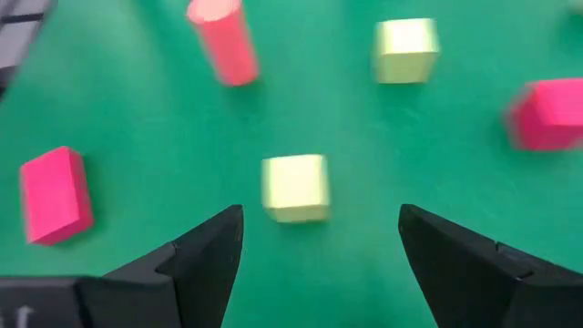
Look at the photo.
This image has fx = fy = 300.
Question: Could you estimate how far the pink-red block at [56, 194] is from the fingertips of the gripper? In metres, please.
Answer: 0.180 m

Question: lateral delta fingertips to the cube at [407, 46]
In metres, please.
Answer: 0.061 m to the right

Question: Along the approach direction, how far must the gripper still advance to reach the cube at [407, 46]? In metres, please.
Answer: 0.104 m

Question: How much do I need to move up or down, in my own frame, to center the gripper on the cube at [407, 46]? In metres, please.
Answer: 0.061 m up

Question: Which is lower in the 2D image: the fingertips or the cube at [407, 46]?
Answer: the fingertips

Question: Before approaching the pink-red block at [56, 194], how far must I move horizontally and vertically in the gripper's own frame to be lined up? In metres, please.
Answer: 0.163 m to the left, 0.027 m down

